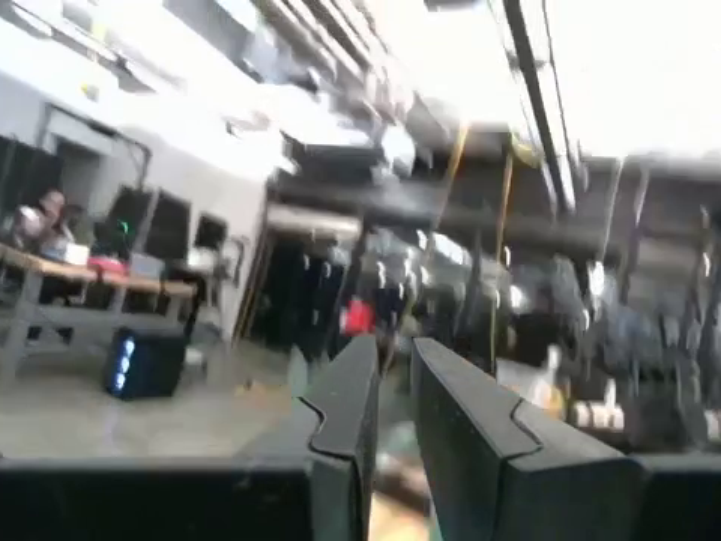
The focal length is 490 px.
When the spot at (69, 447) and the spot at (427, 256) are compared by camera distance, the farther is the spot at (427, 256).
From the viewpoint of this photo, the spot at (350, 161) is 18.0 feet away.
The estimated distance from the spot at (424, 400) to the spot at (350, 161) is 18.2 feet.
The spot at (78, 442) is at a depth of 8.4 feet.
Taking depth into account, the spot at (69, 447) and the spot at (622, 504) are 9.9 feet apart.
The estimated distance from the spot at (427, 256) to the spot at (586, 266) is 4.7 feet.
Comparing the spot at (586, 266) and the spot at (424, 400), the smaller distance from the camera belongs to the spot at (424, 400).
